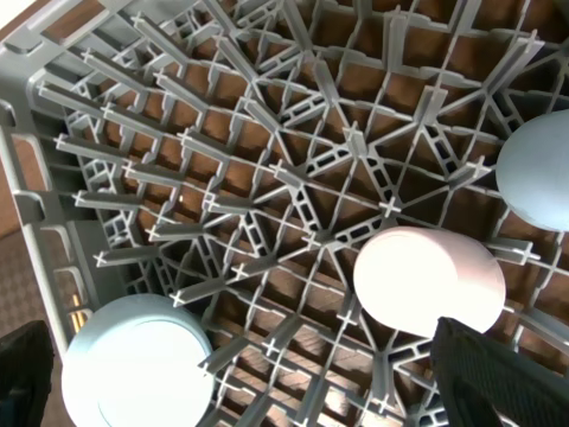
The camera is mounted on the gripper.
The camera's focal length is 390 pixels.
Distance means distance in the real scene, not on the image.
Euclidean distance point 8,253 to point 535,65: 542 mm
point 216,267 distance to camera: 353 mm
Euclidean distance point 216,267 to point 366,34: 241 mm
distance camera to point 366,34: 329 mm
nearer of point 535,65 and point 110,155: point 535,65
